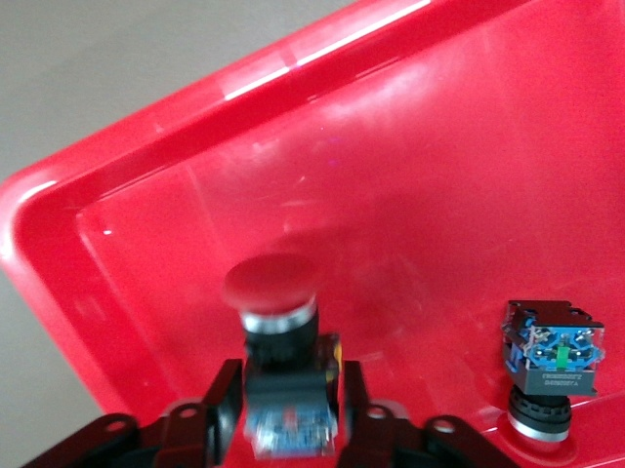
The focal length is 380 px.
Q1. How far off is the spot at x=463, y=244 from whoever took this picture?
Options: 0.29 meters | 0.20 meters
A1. 0.20 meters

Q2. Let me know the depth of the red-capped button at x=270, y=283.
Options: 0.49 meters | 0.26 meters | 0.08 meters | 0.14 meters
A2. 0.14 meters

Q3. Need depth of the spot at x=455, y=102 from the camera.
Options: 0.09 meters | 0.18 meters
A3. 0.18 meters

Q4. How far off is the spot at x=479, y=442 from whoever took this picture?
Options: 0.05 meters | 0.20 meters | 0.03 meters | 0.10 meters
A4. 0.10 meters

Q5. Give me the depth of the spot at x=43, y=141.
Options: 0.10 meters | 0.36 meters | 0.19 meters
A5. 0.19 meters

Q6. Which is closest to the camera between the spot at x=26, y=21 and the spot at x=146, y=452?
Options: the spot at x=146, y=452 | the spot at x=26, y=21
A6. the spot at x=146, y=452

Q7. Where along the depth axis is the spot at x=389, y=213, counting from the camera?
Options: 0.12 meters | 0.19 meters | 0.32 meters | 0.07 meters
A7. 0.19 meters

